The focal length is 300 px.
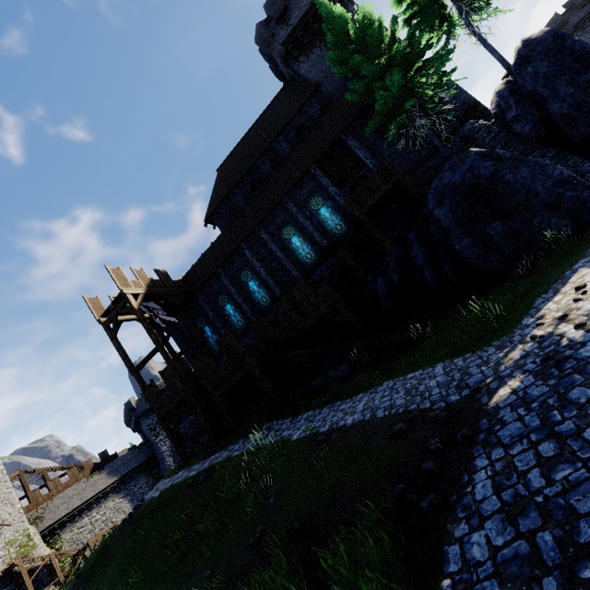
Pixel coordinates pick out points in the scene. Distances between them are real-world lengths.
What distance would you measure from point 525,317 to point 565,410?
5435 millimetres

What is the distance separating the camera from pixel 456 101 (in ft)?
68.4

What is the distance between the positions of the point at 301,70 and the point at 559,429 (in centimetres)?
2992

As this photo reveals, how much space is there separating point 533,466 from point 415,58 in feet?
63.3

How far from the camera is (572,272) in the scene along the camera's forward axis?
9.27 metres

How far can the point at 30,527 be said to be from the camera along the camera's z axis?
33531mm

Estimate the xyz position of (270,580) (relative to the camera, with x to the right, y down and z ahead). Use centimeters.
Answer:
(-43, 504, 521)

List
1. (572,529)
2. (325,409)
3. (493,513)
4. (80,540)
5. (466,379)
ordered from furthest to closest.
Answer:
(80,540) → (325,409) → (466,379) → (493,513) → (572,529)

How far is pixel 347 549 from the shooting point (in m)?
4.55

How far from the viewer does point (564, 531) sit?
2.85 meters

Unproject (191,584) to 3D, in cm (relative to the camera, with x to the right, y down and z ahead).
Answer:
(-278, 776, 790)

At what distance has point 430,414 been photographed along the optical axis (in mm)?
6781

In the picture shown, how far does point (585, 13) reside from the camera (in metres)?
35.6

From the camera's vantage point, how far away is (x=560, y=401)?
14.7ft

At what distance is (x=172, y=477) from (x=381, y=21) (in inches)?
1096

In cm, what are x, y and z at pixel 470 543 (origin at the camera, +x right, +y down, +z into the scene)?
(206, 291, 345)

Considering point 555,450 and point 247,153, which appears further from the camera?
point 247,153

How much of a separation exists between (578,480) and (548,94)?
19.0 metres

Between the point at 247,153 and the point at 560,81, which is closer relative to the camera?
the point at 560,81

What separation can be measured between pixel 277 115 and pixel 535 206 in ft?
74.3

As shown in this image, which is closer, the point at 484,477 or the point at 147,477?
the point at 484,477

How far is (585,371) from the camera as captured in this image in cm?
468

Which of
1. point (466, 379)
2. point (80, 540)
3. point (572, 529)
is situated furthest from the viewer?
point (80, 540)
